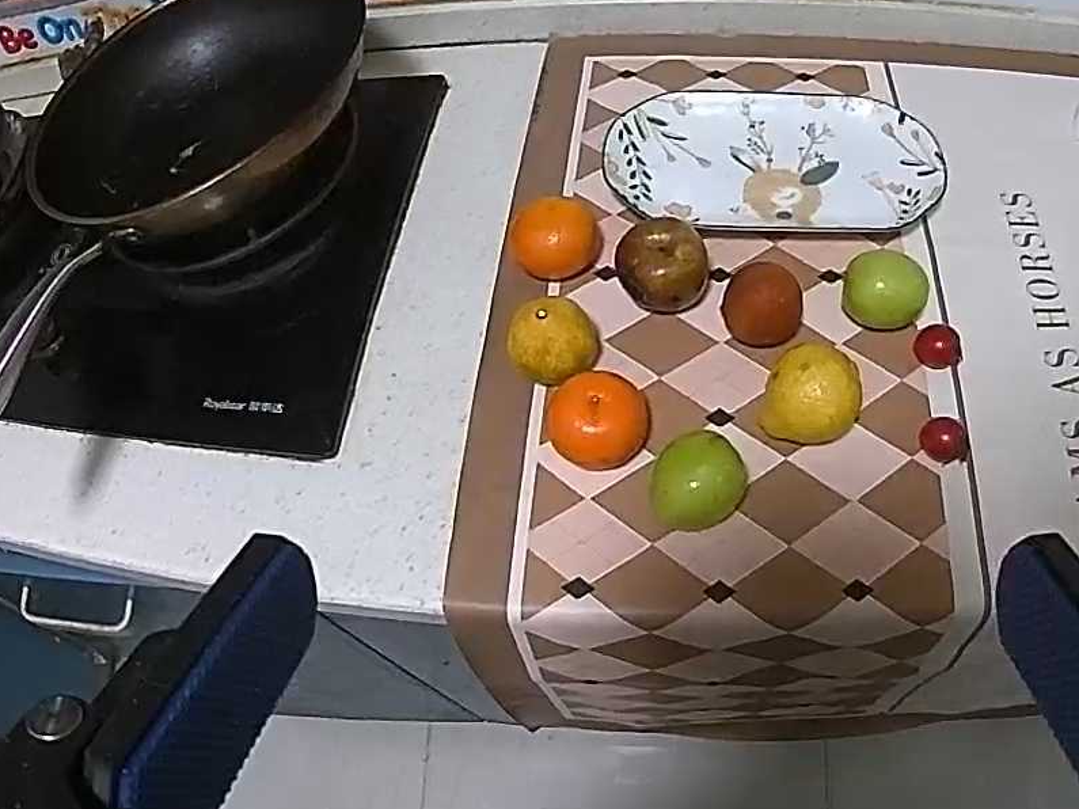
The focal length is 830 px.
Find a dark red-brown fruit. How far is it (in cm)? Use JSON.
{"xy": [763, 302], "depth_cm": 55.4}
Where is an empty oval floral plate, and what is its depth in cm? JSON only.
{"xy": [668, 170], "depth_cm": 68.0}
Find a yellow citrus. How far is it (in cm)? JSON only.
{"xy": [810, 394], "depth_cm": 50.3}
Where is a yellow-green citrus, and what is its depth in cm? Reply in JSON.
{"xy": [553, 340], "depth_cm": 53.7}
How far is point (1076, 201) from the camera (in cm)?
65.9
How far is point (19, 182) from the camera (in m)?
0.683
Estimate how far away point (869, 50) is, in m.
0.789
